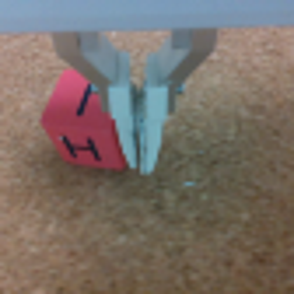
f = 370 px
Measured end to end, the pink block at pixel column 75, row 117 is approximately 4.3 cm.
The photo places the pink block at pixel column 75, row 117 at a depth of 16.0 cm.
